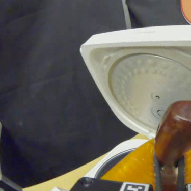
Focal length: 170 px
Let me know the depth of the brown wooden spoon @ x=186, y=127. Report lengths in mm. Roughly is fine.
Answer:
64
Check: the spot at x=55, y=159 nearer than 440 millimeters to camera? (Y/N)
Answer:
N
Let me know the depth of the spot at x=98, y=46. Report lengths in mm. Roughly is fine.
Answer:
211
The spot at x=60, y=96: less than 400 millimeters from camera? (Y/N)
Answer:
N
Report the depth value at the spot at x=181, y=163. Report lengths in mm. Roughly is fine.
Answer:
87
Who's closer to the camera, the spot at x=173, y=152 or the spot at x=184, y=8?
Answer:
spot at x=173, y=152
